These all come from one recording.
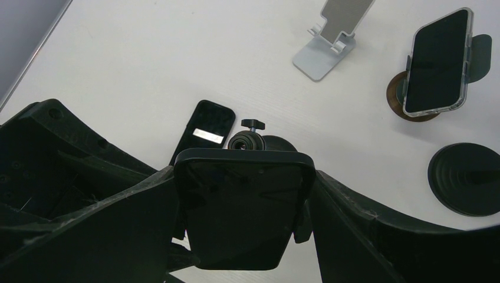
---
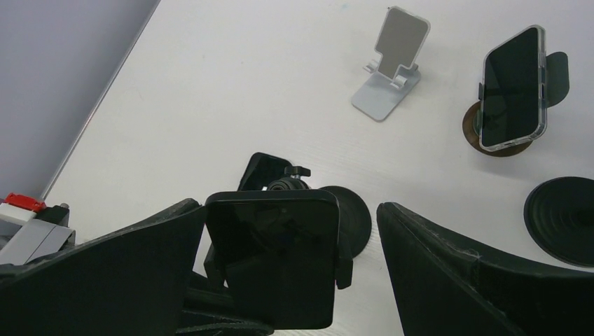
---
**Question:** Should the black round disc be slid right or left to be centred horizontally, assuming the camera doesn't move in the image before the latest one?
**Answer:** left

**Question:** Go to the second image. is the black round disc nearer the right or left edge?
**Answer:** right

